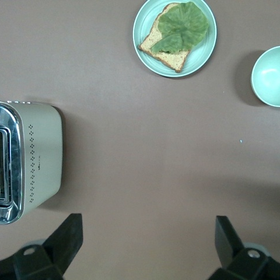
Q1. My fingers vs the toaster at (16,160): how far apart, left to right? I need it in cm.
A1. Left: 27.5 centimetres

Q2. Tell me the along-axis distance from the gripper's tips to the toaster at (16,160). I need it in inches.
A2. Around 10.7 inches

